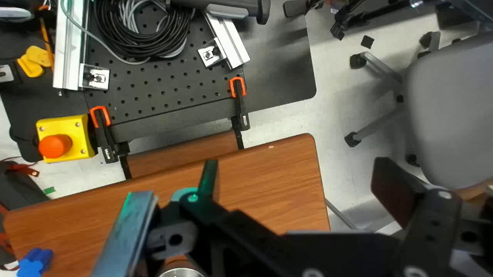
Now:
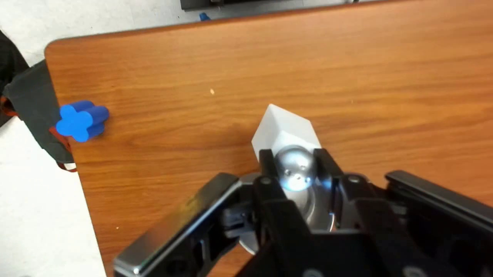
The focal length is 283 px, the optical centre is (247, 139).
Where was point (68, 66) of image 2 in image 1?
[20, 228]
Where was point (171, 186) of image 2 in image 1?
out of view
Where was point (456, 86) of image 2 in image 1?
[269, 197]
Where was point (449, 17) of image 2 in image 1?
[254, 163]
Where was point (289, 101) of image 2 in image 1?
hidden
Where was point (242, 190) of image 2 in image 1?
on the gripper
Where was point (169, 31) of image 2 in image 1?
[90, 196]
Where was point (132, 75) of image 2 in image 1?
[67, 226]
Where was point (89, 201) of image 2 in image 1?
out of view
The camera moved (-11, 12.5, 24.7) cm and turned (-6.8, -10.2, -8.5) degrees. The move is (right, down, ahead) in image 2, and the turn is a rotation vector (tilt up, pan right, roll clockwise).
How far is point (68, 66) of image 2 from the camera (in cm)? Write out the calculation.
Match in image 1: (20, 228)
Lens distortion: small
With the camera's turn undone = (20, 228) rotated by (6.8, 10.2, 8.5) degrees = (90, 158)
Disparity in y = 158 - 66 = 92 px
Pixels from centre = 158 - 139 = 19 px
Depth = (focal length * move down - pixels from centre * move ahead) / disparity = (283 * 12.5 - 19 * 24.7) / 92 = (3537.5 - 469.3) / 92 = 3068.2 / 92 = 33.4 cm
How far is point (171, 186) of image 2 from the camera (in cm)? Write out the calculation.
Match in image 1: out of view, so can't triangulate
Estimated depth: about 37.2 cm
